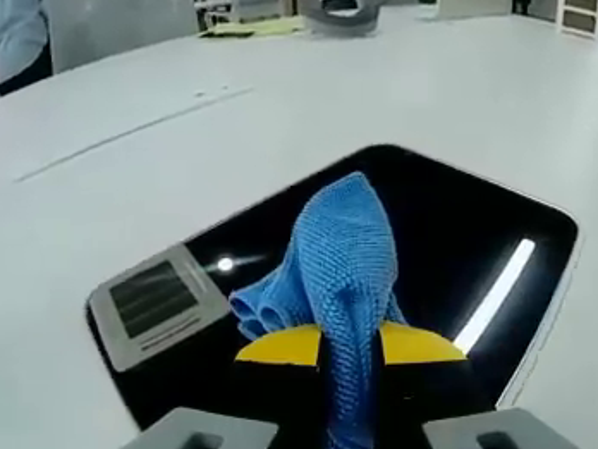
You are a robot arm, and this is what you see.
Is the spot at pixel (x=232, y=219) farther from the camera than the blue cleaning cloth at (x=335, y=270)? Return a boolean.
True
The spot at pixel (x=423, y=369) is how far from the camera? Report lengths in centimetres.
Roughly 8.0 cm
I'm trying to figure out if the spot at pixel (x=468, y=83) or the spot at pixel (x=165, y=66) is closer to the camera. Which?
The spot at pixel (x=468, y=83)
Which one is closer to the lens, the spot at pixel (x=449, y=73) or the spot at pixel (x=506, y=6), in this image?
The spot at pixel (x=449, y=73)
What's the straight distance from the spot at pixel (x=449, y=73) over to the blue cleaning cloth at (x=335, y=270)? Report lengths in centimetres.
Roughly 42.1 cm
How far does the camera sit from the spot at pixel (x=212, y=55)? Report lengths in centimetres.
Roughly 60.1 cm
